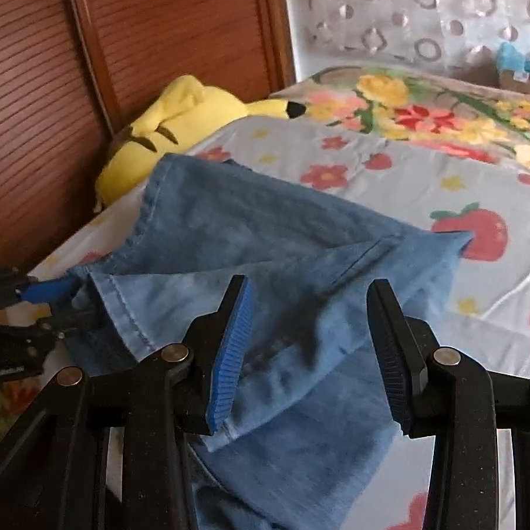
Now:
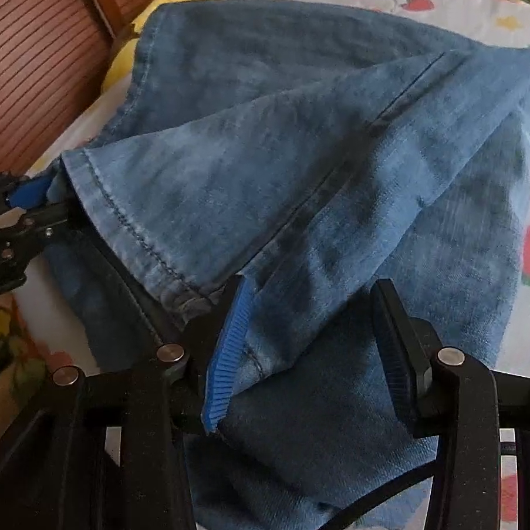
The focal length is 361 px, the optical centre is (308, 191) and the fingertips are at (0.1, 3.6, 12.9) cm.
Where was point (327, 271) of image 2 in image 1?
[282, 384]
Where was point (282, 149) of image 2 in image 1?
[260, 307]
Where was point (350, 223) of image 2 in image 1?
[299, 361]
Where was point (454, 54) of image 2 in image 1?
[385, 243]
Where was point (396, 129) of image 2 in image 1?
[333, 302]
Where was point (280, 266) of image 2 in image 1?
[251, 376]
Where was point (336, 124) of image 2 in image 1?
[296, 296]
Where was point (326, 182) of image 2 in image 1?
[287, 335]
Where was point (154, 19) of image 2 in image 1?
[161, 168]
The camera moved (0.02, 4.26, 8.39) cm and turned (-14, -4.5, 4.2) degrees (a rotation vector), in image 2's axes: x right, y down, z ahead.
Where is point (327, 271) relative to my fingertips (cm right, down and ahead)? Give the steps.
In image 1: (282, 384)
Lens distortion: too large to triangulate
Estimated depth ≈ 11.8 cm
Right of the camera = (x - centre x) · depth / focal length = (327 - 308) · 11.8 / 361 = 0.6 cm
Down from the camera = (y - centre y) · depth / focal length = (271 - 191) · 11.8 / 361 = 2.6 cm
From the fingertips = (right, down, depth) - fingertips = (0.6, 2.6, 11.8) - (0.1, 3.6, 12.9) = (0.5, -1.0, -1.1) cm
Between the fingers? maybe
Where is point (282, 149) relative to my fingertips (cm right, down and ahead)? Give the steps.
In image 1: (260, 307)
Lens distortion: too large to triangulate
Estimated depth ≈ 16.0 cm
Right of the camera = (x - centre x) · depth / focal length = (282 - 308) · 16.0 / 361 = -1.2 cm
Down from the camera = (y - centre y) · depth / focal length = (149 - 191) · 16.0 / 361 = -1.9 cm
From the fingertips = (right, down, depth) - fingertips = (-1.2, -1.9, 16.0) - (0.1, 3.6, 12.9) = (-1.3, -5.5, 3.1) cm
Between the fingers? no
